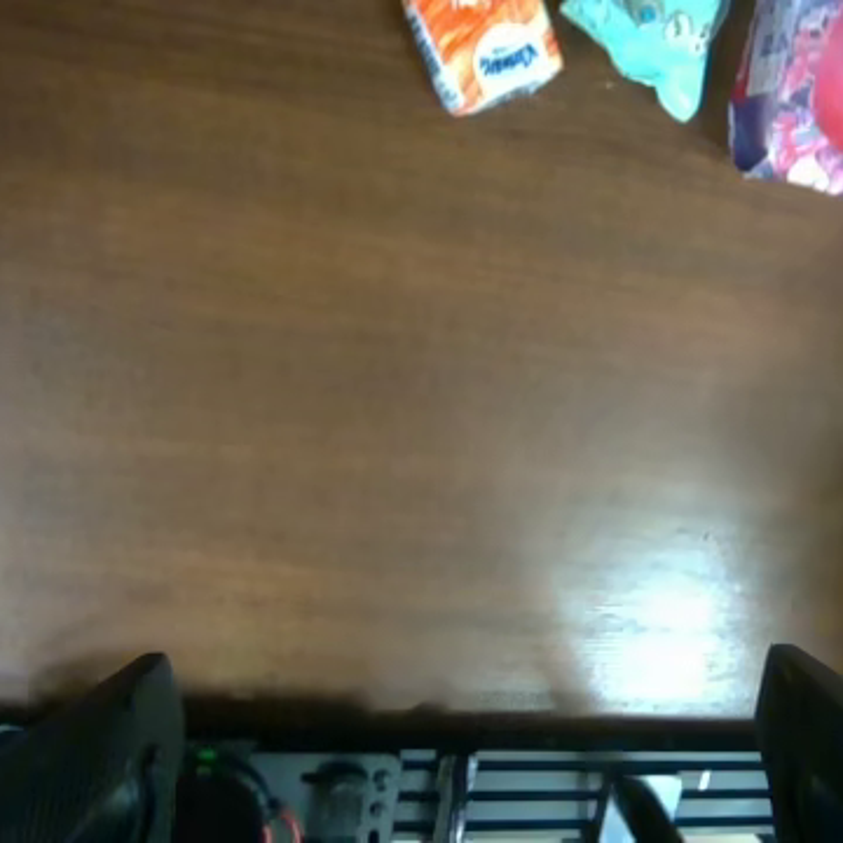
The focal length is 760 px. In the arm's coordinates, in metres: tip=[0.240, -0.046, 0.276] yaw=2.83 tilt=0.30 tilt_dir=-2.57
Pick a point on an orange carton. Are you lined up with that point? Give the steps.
Orange carton: pixel (485, 38)
Going straight down, the gripper lands at: (357, 362)
Error right in the picture ~ 0.057 m
Error up in the picture ~ 0.142 m
Picture right, in the arm's axes = (cos(yaw), sin(yaw)) = (cos(2.83), sin(2.83)) = (-0.952, 0.307)
Picture up, in the arm's axes = (-sin(yaw), cos(yaw)) = (-0.307, -0.952)
Move = error right * picture right + error up * picture up = 0.057 * (-0.952, 0.307) + 0.142 * (-0.307, -0.952) = (-0.098, -0.118) m
New position = tip + move = (0.240, -0.046) + (-0.098, -0.118) = (0.142, -0.164) m
Distance to move = sqrt((-0.098)**2 + (-0.118)**2) = 0.153 m
Lined up (within 0.02 m)? 0.153 >= 0.02, so no
